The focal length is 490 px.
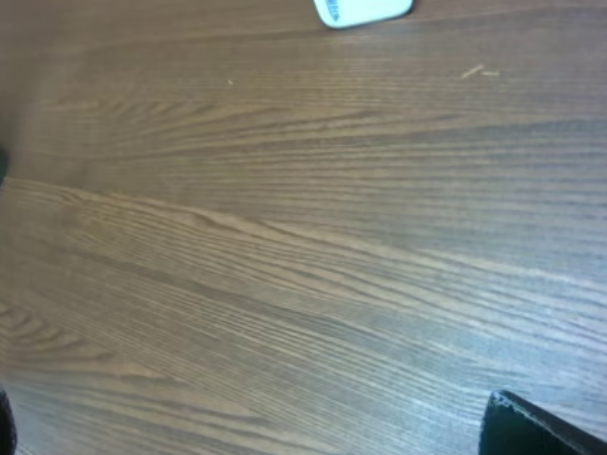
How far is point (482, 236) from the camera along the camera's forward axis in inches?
14.95

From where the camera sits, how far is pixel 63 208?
566 millimetres

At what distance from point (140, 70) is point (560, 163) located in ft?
1.56

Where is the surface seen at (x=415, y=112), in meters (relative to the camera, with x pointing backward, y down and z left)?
(-0.436, -0.099, -0.095)

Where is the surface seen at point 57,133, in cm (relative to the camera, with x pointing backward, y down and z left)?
(-62.1, -12.8, 33.3)

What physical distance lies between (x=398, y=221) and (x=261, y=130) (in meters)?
0.17

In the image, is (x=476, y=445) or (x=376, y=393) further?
(x=376, y=393)

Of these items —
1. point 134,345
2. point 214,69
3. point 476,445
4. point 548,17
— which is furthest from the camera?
point 214,69

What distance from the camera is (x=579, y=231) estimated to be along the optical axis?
358 mm

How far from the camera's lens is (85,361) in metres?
0.47

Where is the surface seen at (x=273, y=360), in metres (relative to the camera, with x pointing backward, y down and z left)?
(-0.403, 0.112, 0.026)

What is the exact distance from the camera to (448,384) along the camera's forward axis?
0.35 m

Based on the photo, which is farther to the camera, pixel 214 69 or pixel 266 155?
pixel 214 69

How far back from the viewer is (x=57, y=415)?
1.519 ft

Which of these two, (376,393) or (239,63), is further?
(239,63)

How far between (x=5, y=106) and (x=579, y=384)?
2.583 ft

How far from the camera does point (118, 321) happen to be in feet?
1.56

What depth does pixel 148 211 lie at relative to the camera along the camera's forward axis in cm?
51.2

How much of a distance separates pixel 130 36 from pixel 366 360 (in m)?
0.52

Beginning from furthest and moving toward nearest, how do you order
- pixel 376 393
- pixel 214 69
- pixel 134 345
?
pixel 214 69
pixel 134 345
pixel 376 393

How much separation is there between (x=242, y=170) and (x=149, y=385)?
226 millimetres

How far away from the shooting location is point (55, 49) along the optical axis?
690 mm

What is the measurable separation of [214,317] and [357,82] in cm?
25.7
